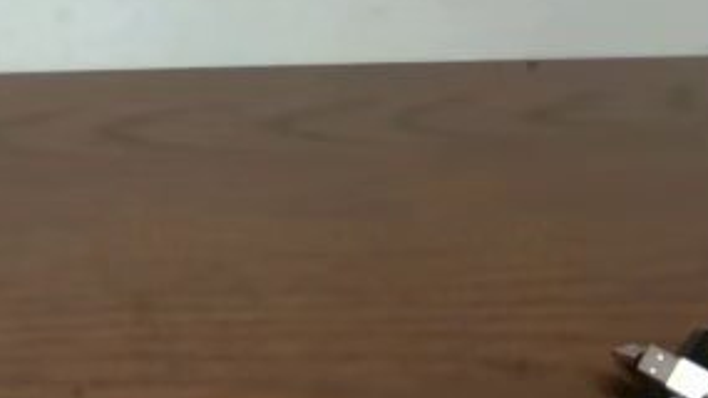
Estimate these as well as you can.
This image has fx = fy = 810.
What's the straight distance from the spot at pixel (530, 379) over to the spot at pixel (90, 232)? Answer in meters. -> 0.225 m
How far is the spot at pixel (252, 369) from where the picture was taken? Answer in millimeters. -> 341 mm
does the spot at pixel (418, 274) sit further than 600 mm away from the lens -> no
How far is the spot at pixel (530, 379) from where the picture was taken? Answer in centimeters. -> 36.1 cm
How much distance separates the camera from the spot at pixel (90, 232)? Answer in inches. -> 16.0 in
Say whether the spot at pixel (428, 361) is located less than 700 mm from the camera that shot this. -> yes
